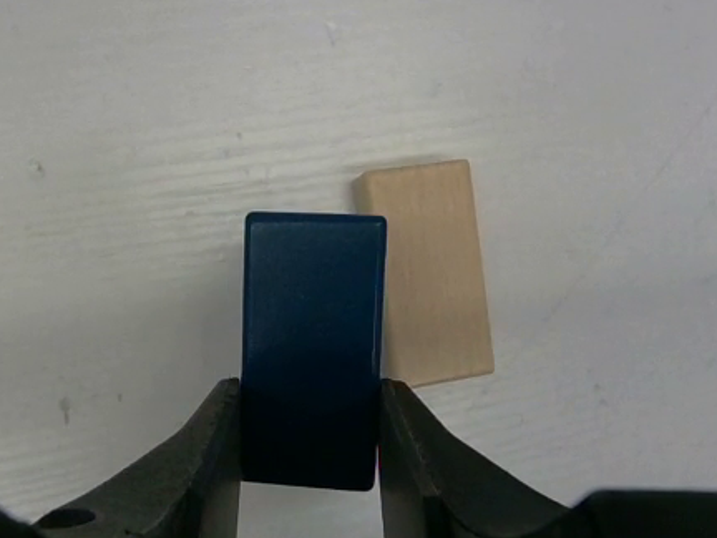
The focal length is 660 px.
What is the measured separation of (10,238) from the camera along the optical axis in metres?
0.166

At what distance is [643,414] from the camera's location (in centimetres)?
20.1

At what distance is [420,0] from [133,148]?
8.9 cm

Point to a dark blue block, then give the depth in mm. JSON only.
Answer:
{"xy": [311, 337], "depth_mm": 141}

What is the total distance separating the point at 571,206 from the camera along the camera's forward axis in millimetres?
196

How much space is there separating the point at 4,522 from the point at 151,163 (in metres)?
0.145

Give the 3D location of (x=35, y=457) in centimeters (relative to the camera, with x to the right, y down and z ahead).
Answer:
(-8.7, 5.0, 16.7)

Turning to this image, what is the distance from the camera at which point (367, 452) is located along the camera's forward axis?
0.469 ft

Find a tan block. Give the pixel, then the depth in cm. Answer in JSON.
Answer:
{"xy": [429, 271], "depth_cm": 17.4}

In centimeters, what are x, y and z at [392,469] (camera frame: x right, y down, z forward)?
(0.6, 3.6, 11.7)

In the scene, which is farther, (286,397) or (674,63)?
(674,63)

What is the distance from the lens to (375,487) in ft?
0.607

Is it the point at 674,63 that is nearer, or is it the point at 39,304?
the point at 39,304

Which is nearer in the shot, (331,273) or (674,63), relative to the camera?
(331,273)

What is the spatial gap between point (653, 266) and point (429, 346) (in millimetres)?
78

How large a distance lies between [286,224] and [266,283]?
0.013m

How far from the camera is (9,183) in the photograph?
0.542 feet

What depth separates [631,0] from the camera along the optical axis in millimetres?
198

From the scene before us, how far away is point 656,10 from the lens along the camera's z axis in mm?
199
